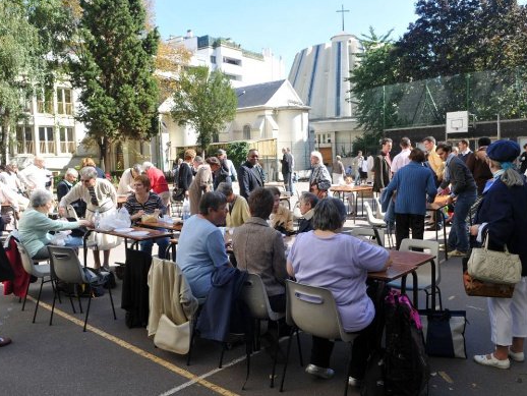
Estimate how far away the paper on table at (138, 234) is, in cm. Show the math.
Edges: (127, 233), (149, 233)
True size ≈ 25.3 cm
Size in pixels = 149 - 127 = 22 px
Focal length ≈ 490 px
Depth = focal length * true size / size in pixels = 490 * 25.3 / 22 = 563.5 cm
